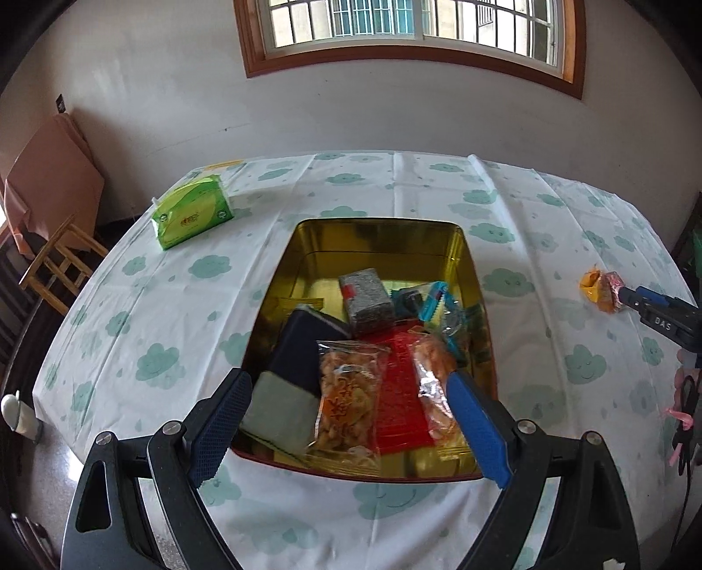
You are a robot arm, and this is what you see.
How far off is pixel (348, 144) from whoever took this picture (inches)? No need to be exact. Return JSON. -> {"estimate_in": 43}
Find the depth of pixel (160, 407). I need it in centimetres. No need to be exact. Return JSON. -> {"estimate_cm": 20}
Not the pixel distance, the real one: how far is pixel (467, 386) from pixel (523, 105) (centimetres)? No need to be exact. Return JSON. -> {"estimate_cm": 131}
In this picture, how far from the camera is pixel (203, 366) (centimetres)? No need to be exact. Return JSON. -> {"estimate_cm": 23}
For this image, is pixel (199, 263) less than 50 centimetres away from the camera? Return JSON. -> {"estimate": true}
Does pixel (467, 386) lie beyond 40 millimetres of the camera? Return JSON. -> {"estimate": true}
